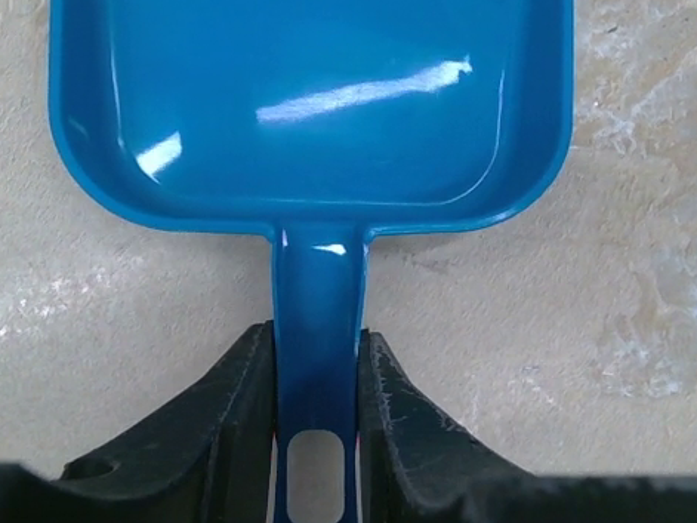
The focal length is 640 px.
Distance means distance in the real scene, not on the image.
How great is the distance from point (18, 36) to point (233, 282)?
0.080m

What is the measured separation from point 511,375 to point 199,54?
112 millimetres

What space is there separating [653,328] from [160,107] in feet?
0.457

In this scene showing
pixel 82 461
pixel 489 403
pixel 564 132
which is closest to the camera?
pixel 82 461

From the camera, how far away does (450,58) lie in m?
0.156

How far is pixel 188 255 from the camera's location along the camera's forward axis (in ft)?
0.518

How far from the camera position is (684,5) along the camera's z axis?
173mm

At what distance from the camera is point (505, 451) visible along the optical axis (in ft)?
0.545

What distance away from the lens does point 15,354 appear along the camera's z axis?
0.504 ft

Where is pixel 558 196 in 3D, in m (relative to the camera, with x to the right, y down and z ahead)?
(0.056, -0.017, 0.168)

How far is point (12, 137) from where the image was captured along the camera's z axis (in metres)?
0.154

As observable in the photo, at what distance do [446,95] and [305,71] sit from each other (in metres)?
0.035

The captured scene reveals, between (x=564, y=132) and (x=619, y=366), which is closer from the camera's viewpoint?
(x=564, y=132)

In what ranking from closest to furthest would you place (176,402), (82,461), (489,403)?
1. (82,461)
2. (176,402)
3. (489,403)

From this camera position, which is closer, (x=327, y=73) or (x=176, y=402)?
(x=176, y=402)

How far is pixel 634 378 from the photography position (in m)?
0.170

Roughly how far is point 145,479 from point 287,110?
0.333ft

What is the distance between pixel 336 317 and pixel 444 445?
0.190 ft

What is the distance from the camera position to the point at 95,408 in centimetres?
15.5

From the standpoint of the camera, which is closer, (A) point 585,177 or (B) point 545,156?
(B) point 545,156

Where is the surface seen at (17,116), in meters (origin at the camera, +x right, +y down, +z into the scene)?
(-0.081, -0.036, 0.154)

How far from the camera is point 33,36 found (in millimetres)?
155

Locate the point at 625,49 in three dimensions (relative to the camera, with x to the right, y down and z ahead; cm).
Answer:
(7.5, -5.8, 17.1)
